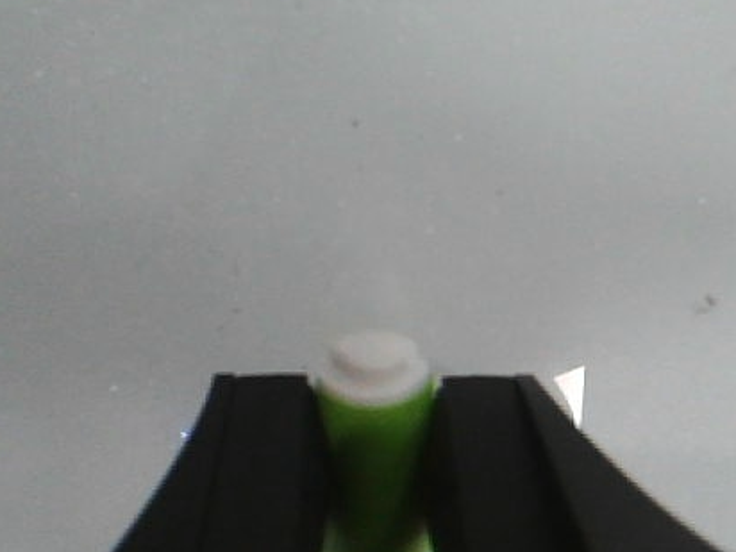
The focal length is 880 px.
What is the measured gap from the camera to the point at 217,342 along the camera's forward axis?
5.61 inches

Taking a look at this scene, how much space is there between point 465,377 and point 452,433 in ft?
0.040

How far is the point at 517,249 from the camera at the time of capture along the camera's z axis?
0.462 ft

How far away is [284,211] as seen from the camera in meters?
0.138

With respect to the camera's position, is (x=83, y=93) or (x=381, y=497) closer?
(x=381, y=497)

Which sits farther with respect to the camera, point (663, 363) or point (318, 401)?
point (663, 363)

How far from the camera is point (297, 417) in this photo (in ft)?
0.338

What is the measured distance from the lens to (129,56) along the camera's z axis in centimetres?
13.0

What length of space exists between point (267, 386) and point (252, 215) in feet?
0.122

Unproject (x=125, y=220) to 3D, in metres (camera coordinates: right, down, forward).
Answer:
(-0.038, -0.009, 0.137)

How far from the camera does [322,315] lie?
14.2 cm

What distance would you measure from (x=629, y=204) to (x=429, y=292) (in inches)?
1.36

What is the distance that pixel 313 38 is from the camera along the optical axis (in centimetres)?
13.1

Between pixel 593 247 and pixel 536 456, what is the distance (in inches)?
2.12

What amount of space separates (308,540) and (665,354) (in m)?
0.079

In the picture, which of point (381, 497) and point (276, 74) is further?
point (276, 74)

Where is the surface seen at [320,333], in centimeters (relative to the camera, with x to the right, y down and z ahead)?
(-0.8, 0.9, 14.3)

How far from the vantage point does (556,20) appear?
0.432 feet

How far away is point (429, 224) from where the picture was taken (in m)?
0.139

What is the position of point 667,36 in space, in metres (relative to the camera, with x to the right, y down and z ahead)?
(0.046, -0.037, 0.133)

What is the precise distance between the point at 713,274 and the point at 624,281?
0.014 m
